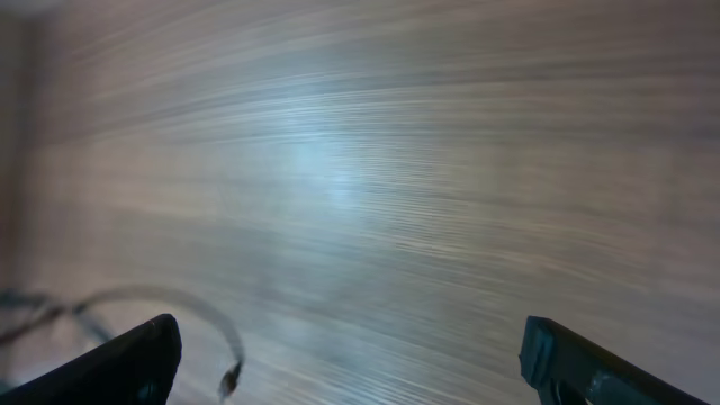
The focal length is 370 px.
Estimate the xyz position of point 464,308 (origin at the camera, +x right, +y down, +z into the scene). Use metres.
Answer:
(0.092, 0.091, 0.310)

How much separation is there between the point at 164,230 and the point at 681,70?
22.89 inches

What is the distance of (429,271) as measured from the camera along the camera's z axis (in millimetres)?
326

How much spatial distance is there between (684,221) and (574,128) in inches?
3.63

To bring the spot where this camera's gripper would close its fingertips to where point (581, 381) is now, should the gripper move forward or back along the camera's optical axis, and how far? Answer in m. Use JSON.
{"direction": "back", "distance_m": 0.020}

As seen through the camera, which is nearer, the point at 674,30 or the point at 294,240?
the point at 674,30

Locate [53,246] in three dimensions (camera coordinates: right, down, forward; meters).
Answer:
(-0.589, 0.088, 0.702)

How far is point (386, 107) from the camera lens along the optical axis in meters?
0.350

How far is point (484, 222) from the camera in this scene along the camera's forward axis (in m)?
0.303

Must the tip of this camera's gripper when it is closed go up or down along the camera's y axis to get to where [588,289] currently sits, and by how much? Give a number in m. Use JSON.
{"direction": "down", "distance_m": 0.030}

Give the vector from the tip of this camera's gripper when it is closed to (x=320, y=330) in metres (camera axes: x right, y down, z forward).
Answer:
(-0.038, 0.100, 0.288)

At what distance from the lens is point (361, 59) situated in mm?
366

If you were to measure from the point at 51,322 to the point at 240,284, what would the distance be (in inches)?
21.06

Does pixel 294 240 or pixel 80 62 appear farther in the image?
pixel 80 62

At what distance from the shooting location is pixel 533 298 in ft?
0.928

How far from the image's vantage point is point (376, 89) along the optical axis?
1.170 ft

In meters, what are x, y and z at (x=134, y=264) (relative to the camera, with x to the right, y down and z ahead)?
(-0.343, 0.098, 0.560)

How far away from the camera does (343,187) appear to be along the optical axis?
373 mm

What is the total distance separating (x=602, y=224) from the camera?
26.2 centimetres

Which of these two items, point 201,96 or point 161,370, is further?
point 201,96

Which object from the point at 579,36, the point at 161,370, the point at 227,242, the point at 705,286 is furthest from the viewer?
the point at 227,242

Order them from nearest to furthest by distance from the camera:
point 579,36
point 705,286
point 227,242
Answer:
point 705,286, point 579,36, point 227,242

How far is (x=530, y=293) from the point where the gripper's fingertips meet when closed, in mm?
236

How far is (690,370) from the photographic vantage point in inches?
9.30

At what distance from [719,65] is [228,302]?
1.627 ft

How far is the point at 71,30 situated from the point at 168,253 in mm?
512

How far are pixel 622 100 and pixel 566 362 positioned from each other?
253mm
